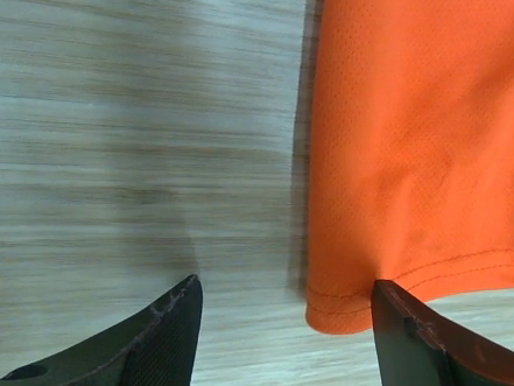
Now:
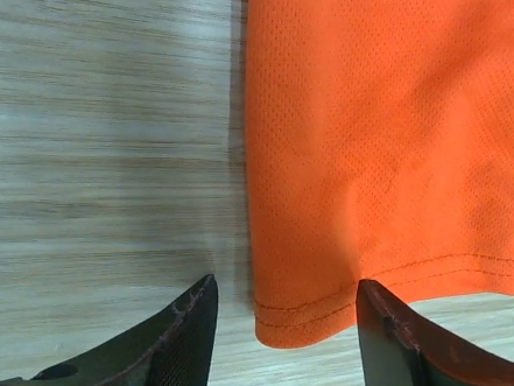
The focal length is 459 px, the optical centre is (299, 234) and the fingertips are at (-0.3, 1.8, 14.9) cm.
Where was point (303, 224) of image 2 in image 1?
[358, 216]
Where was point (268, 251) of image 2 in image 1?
[323, 240]
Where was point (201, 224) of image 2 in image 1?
[261, 213]
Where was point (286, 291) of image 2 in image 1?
[340, 279]
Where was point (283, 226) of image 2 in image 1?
[341, 218]
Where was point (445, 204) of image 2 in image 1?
[492, 201]
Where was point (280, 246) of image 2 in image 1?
[337, 237]
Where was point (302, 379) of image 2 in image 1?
[343, 365]
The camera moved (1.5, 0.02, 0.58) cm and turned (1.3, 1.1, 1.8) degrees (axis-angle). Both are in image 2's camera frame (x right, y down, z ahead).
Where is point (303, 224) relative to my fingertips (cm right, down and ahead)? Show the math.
Same point in image 1: (358, 216)
Lens distortion: small
Corrected for the turn = (358, 216) rotated by (-1.3, -1.1, -1.8) degrees = (349, 225)
Disparity in x = 349 - 303 = 46 px
Pixels from centre = 349 - 299 = 50 px
Depth = (focal length * move right - pixels from centre * move ahead) / disparity = (459 * 1.5 - 50 * 0.58) / 46 = (688.5 - 29) / 46 = 659.5 / 46 = 14.3 cm
Right of the camera = (x - centre x) * depth / focal length = (303 - 299) * 14.3 / 459 = 0.1 cm
Down from the camera = (y - centre y) * depth / focal length = (224 - 234) * 14.3 / 459 = -0.3 cm
Offset = (right, down, depth) - fingertips = (0.1, -0.3, 14.3) - (-0.3, 1.8, 14.9) = (0.4, -2.1, -0.6) cm
If I closed now, would that point be between the fingertips? no
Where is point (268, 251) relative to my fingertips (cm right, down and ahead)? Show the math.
Same point in image 1: (323, 240)
Lens distortion: small
Corrected for the turn = (323, 240) rotated by (-1.3, -1.1, -1.8) degrees = (315, 250)
Disparity in x = 315 - 268 = 47 px
Pixels from centre = 315 - 299 = 16 px
Depth = (focal length * move right - pixels from centre * move ahead) / disparity = (459 * 1.5 - 16 * 0.58) / 47 = (688.5 - 9.28) / 47 = 679.22 / 47 = 14.5 cm
Right of the camera = (x - centre x) * depth / focal length = (268 - 299) * 14.5 / 459 = -1.0 cm
Down from the camera = (y - centre y) * depth / focal length = (251 - 234) * 14.5 / 459 = 0.5 cm
Offset = (right, down, depth) - fingertips = (-1.0, 0.5, 14.5) - (-0.3, 1.8, 14.9) = (-0.7, -1.3, -0.4) cm
If I closed now, would that point be between the fingertips? maybe
